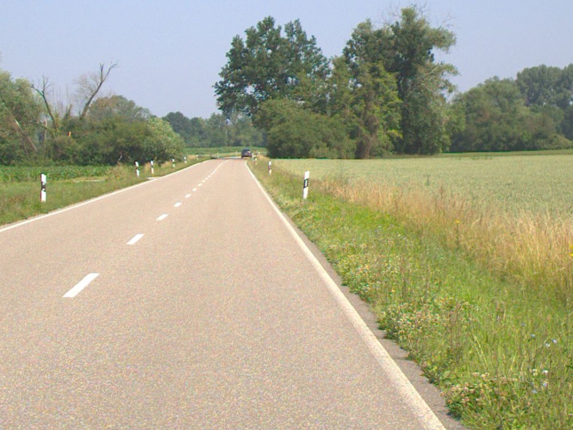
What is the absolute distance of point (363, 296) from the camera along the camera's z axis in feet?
67.0

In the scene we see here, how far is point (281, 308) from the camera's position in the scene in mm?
19087

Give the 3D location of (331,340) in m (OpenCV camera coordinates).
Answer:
(0.36, 1.00, 16.01)

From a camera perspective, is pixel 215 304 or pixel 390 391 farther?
pixel 215 304

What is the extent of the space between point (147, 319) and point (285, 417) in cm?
647

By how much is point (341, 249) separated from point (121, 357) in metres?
15.2

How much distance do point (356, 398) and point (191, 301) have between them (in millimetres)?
7820

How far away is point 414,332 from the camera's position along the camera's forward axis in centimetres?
1589

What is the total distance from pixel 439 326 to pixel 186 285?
774 cm

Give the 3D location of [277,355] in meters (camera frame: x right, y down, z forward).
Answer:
(-0.07, 1.04, 14.85)

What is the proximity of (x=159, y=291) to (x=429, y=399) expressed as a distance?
30.2 feet

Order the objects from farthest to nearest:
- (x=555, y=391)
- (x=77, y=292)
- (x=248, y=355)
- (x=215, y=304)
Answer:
(x=77, y=292), (x=215, y=304), (x=248, y=355), (x=555, y=391)

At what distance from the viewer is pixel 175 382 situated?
13180 millimetres

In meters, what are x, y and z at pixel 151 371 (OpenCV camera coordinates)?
(-0.94, 1.07, 13.75)

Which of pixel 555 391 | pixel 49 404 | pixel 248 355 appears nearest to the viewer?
pixel 555 391

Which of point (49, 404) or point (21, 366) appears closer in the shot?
point (49, 404)

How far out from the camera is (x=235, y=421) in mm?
11221

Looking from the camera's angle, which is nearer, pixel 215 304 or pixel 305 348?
pixel 305 348

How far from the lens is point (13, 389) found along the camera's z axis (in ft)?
41.7

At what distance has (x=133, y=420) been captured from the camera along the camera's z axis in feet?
37.0

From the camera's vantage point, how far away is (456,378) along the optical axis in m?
13.0

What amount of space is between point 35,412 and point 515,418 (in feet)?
9.19

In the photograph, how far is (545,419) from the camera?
10.4 metres
